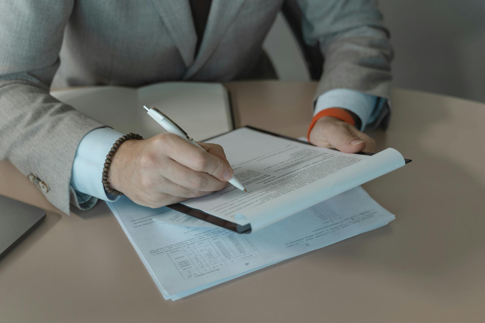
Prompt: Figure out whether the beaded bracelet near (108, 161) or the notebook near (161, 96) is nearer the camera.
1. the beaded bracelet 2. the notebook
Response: 1.

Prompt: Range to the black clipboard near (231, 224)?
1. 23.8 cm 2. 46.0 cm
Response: 2.

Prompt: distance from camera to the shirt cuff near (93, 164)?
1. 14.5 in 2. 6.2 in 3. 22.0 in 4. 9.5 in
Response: 3.

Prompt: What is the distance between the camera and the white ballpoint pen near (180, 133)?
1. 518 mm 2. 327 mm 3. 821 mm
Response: 1.

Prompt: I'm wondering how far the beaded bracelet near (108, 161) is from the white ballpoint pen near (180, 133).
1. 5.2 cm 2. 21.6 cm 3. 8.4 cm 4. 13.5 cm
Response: 3.

